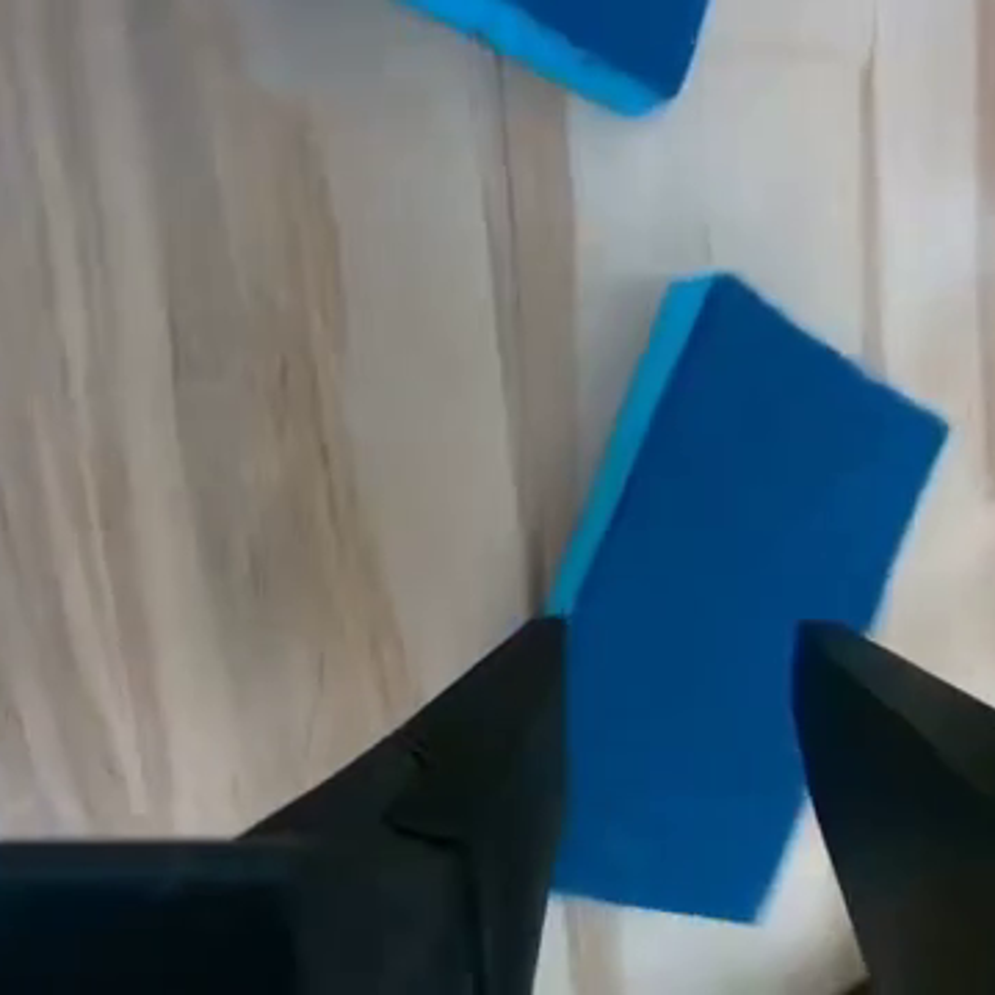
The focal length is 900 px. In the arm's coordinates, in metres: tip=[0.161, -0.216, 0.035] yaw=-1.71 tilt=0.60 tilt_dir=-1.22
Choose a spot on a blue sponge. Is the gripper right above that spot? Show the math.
Blue sponge: at (739, 637)
Spot straight below the gripper: (521, 600)
Error right in the picture ≈ 0.031 m
Error up in the picture ≈ -0.006 m
Picture right, in the arm's axes = (cos(yaw), sin(yaw)) = (cos(-1.71), sin(-1.71)) = (-0.139, -0.990)
Picture up, in the arm's axes = (-sin(yaw), cos(yaw)) = (0.990, -0.139)
Move = error right × picture right + error up × picture up = 0.031 × (-0.139, -0.990) + (-0.006) × (0.990, -0.139) = (-0.010, -0.030) m
Target = tip + move = (0.161, -0.216) + (-0.010, -0.030) = (0.151, -0.246) m
Distance to move = √((-0.010)² + (-0.030)²) = 0.032 m
Lined up (within 0.02 m)? 0.032 ≥ 0.02, so no
